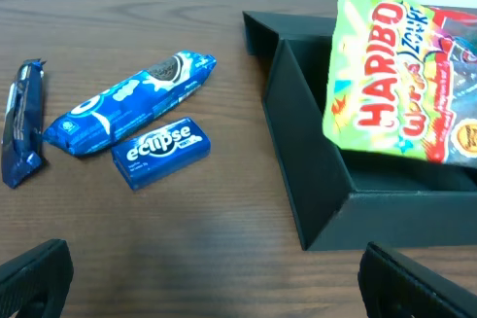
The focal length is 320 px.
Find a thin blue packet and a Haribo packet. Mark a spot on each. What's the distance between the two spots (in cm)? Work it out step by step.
Thin blue packet: at (86, 130), depth ≈ 25.0 cm
Haribo packet: at (417, 107), depth ≈ 21.6 cm
Difference across the image ≈ 24.1 cm
Depth difference = 25.0 − 21.6 = 3.4 cm
Total distance = √(difference across the image² + depth difference²) = √(24.1² + 3.4²) = 24.3 cm
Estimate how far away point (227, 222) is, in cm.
25.1
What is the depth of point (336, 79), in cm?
21.9
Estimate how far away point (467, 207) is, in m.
0.205
